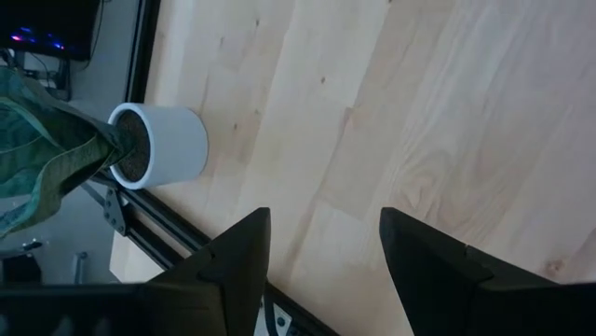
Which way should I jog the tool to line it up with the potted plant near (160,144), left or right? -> left
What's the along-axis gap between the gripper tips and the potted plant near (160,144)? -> roughly 8.2 inches
